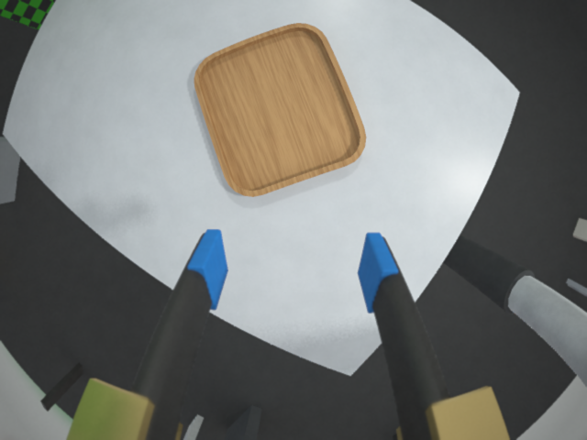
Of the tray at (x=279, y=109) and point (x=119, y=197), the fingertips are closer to the tray at (x=279, y=109).
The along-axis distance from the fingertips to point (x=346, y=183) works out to 19.4 cm.
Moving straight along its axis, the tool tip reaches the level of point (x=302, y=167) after 20.0 cm.
